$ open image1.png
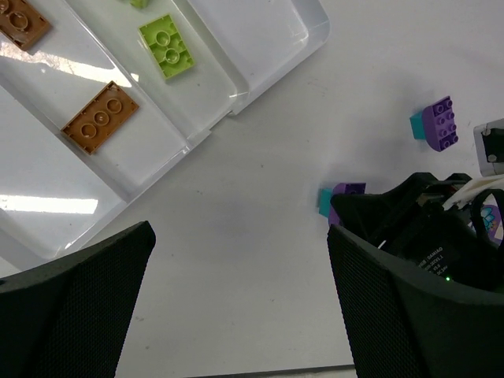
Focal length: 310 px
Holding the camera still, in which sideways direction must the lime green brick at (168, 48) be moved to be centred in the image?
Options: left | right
right
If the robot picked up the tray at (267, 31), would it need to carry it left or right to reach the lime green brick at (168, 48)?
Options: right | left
left
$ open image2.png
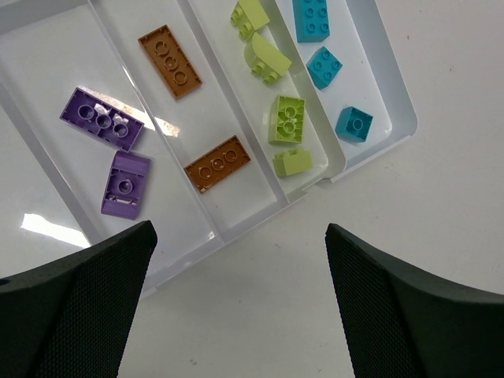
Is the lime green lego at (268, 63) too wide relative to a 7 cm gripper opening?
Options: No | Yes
No
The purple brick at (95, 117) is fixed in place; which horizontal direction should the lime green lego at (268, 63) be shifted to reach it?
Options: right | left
left
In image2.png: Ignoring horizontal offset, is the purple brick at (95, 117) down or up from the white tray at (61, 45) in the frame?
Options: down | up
down
